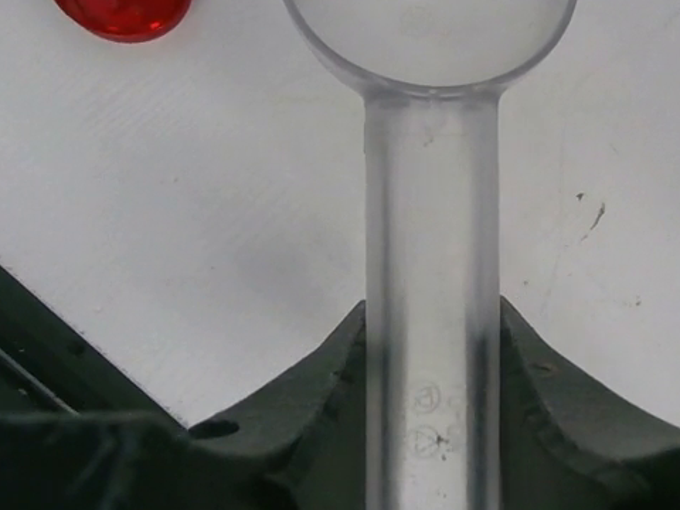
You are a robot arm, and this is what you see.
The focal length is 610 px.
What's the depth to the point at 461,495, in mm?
Close to 107 millimetres.
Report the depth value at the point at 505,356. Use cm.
10.3 centimetres.
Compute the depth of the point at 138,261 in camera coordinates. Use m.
0.314 metres or so.
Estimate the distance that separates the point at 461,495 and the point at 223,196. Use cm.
23.6 centimetres or so.
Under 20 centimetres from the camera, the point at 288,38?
No.
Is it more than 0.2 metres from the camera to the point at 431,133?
No.
